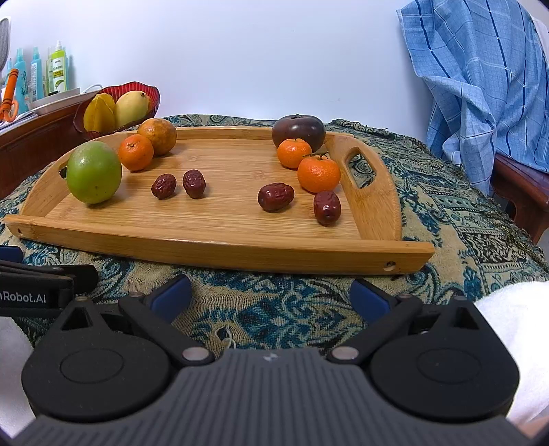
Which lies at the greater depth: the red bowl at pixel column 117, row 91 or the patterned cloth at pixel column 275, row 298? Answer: the red bowl
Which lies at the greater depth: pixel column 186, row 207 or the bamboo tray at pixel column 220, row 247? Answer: pixel column 186, row 207
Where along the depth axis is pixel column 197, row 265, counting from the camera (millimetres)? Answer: 159 millimetres
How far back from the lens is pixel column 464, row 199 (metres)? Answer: 0.274 metres
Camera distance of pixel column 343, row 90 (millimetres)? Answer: 638 millimetres
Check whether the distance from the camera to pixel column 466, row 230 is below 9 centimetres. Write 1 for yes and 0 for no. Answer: 0
